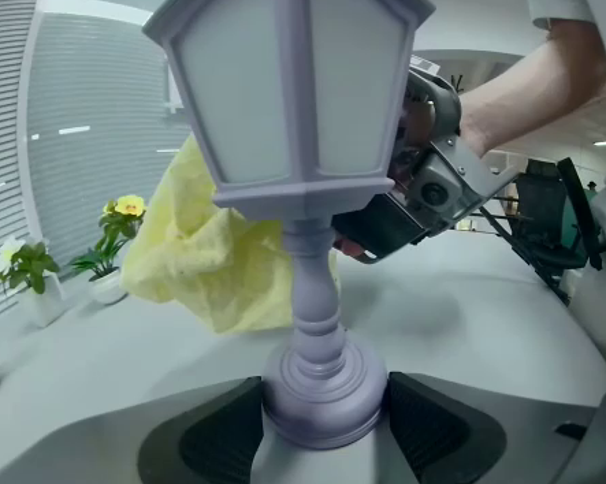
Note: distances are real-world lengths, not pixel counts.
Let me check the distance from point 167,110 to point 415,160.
39.7 in

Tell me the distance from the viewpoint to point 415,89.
4.1 in

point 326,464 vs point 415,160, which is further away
Point 415,160

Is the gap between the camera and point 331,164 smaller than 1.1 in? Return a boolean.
False

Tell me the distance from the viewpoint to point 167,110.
28.7 in

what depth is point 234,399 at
2.4 in

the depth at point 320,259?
2.6 in

